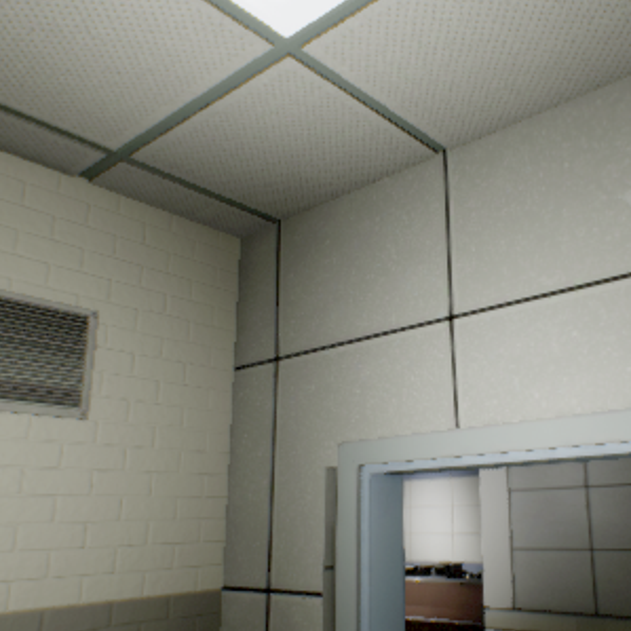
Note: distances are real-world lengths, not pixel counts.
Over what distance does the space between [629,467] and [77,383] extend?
3998 millimetres

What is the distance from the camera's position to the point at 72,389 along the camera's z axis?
285cm

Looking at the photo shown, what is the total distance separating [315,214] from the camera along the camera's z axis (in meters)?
3.19

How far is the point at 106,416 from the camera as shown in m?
2.93

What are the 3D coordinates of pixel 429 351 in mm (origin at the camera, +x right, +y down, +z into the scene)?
(442, 138, 2503)

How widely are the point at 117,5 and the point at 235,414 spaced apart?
6.03 ft

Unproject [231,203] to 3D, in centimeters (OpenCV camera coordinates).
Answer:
(-35, -50, 324)

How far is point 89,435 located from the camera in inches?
113

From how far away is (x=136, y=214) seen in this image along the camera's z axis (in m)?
3.22

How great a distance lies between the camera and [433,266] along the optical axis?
2579 mm

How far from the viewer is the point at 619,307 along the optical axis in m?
1.97

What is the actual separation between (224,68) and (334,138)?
20.0 inches

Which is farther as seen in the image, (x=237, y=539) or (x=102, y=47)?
(x=237, y=539)

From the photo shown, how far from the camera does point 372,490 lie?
2601 mm

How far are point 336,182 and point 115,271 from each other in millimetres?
1016

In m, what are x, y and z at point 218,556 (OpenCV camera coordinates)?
(-0.41, 1.09, 3.12)

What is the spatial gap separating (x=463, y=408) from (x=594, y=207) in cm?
82

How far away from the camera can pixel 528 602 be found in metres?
5.24

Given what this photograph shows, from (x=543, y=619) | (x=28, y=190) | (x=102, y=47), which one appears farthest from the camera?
(x=543, y=619)

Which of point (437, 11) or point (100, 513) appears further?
point (100, 513)

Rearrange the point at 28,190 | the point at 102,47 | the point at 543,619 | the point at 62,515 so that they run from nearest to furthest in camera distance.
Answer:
the point at 102,47 < the point at 62,515 < the point at 28,190 < the point at 543,619

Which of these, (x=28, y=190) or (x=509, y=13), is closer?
(x=509, y=13)

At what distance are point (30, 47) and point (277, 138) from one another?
32.1 inches
